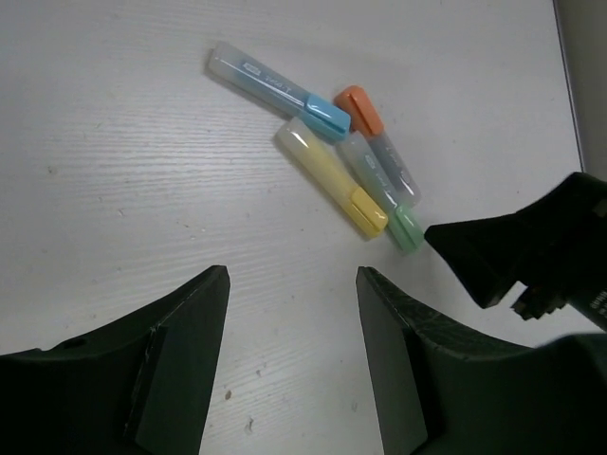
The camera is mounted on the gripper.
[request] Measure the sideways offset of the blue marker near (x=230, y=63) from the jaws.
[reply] 4.6cm to the left.
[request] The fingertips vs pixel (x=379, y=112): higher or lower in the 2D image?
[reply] In the 2D image, the fingertips appear lower than pixel (x=379, y=112).
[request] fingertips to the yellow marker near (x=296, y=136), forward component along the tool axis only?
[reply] Around 15.2cm forward.
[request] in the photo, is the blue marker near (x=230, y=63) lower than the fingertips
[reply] Nope.
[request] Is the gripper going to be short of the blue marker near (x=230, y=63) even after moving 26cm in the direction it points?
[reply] Nope.
